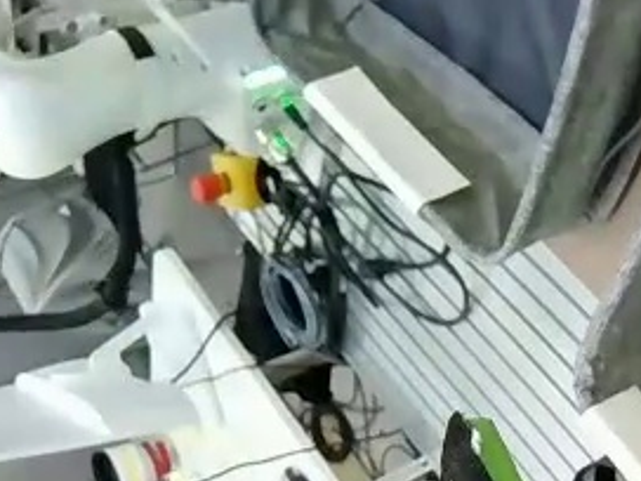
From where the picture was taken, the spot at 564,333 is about 29.7 inches away.
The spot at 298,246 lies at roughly 42.7 inches from the camera.
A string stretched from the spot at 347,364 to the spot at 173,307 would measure 11.9 inches.
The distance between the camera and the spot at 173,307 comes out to 49.4 inches.
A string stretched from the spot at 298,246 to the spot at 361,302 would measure 4.6 inches.
